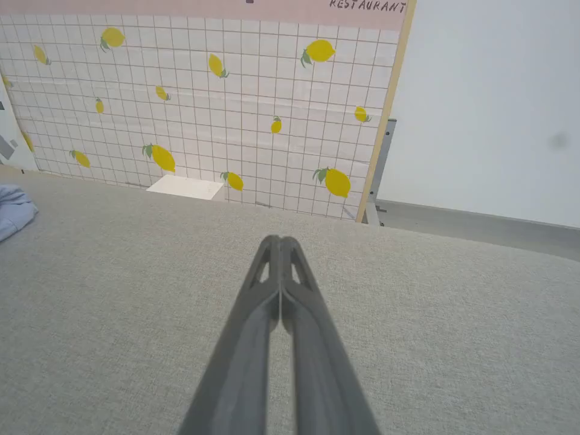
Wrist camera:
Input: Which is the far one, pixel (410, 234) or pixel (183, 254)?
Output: pixel (410, 234)
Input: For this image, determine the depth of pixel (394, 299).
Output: 31.3 cm
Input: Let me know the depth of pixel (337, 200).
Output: 89.1 cm
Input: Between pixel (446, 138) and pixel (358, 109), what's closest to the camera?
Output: pixel (358, 109)
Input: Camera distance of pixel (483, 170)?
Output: 94.6 cm
